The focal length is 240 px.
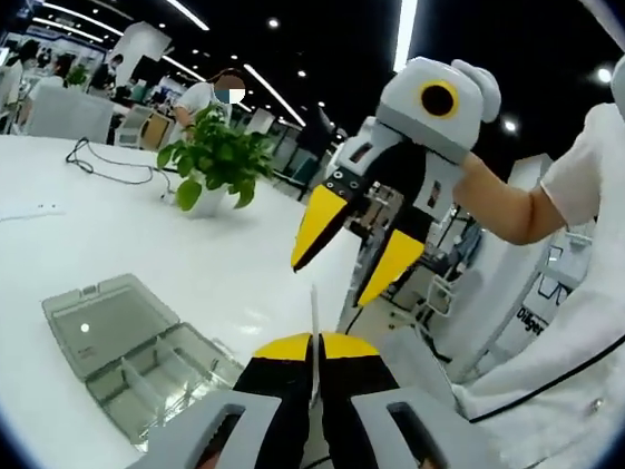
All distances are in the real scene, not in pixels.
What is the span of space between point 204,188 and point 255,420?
640 mm

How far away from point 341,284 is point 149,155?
1072 mm

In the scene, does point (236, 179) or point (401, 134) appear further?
point (236, 179)

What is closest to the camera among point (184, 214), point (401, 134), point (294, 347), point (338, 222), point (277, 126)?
point (294, 347)

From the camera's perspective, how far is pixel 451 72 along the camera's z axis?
0.101 meters

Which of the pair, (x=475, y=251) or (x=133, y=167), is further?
(x=475, y=251)

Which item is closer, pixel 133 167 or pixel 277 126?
pixel 133 167

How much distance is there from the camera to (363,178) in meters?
0.140

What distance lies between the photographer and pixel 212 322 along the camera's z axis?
319 mm

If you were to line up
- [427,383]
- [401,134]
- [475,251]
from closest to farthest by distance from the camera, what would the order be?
[401,134] < [427,383] < [475,251]

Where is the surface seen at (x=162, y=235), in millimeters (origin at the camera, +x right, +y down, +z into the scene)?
(-332, 4, 442)

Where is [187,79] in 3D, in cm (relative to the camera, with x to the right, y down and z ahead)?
(-301.4, -369.6, 413.2)

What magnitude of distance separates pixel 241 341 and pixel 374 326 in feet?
6.871

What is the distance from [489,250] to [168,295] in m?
2.782

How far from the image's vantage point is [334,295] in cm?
63.0

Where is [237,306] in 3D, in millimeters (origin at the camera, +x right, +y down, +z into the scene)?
(-133, 129, 389)

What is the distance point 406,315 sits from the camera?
8.896 ft

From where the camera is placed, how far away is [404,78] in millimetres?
118

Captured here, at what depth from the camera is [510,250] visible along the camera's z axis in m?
1.695

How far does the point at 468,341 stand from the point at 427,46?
3.179 m

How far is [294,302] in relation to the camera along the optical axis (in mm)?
500

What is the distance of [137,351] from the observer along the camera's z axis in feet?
0.548

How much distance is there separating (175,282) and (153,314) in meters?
0.119
